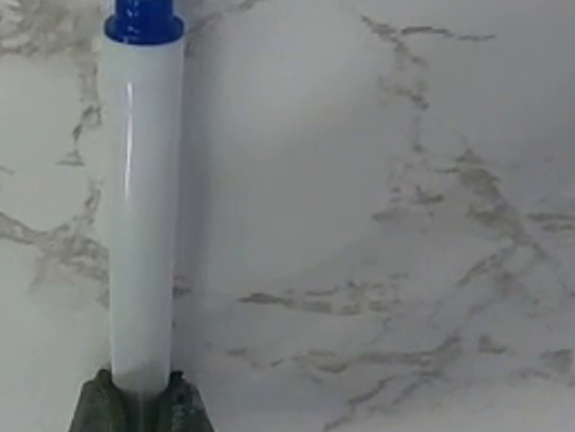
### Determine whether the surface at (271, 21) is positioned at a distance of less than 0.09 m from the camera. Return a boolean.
False

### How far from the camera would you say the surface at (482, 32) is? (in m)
0.119 m.

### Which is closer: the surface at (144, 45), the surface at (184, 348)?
The surface at (144, 45).

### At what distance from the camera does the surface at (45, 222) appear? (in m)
0.128 m.

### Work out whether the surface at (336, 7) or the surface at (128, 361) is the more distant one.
The surface at (128, 361).

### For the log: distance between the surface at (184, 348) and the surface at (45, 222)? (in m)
0.032 m.

